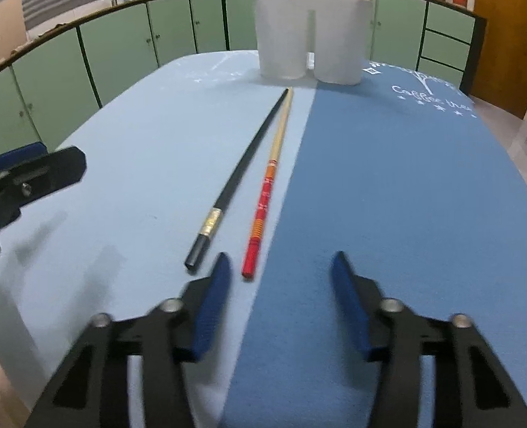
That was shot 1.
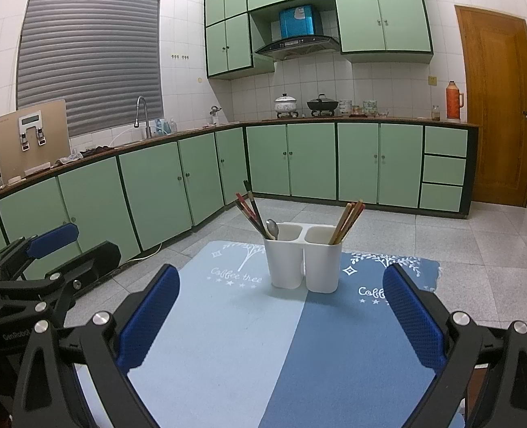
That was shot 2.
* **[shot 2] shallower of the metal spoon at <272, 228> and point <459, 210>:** metal spoon at <272, 228>
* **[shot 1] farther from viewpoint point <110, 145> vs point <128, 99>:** point <128, 99>
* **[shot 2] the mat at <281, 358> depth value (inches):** 13.5
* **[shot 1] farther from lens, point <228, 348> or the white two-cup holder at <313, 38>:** white two-cup holder at <313, 38>
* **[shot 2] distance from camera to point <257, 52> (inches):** 80.8
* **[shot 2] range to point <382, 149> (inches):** 69.2
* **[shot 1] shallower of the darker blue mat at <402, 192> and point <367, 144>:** darker blue mat at <402, 192>
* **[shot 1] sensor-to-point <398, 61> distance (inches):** 54.3
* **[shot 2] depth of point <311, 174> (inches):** 86.3
